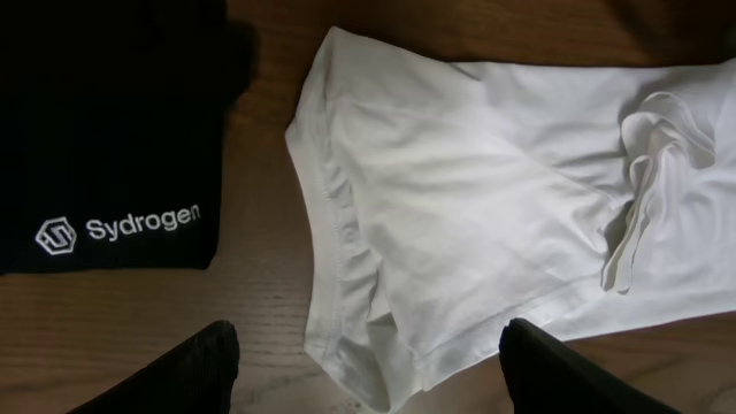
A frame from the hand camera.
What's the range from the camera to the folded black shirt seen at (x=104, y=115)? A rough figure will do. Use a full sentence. Along the camera's viewing axis, the folded black shirt seen at (x=104, y=115) is 9 inches out.
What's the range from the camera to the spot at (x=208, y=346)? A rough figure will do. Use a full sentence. Along the camera's viewing axis, the spot at (x=208, y=346) is 3 inches out.
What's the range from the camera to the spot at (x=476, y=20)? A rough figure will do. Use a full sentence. Along the camera's viewing axis, the spot at (x=476, y=20) is 11 inches out.
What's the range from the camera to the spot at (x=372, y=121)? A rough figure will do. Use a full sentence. Along the camera's viewing axis, the spot at (x=372, y=121) is 11 inches out.
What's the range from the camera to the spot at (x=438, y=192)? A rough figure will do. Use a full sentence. Along the camera's viewing axis, the spot at (x=438, y=192) is 11 inches out.
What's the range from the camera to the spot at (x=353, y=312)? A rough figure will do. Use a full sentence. Along the camera's viewing axis, the spot at (x=353, y=312) is 11 inches out.
